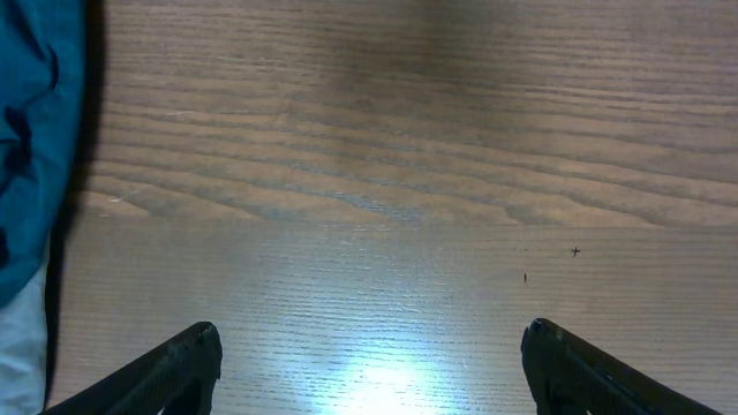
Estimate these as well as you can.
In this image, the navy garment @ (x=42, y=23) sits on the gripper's left.
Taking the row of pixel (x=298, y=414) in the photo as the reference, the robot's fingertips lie above it.
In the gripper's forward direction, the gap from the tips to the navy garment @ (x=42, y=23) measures 17.6 cm.
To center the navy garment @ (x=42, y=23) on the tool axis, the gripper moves 19.6 cm to the left and 7.4 cm up.
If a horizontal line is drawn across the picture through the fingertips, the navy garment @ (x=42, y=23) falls above it.
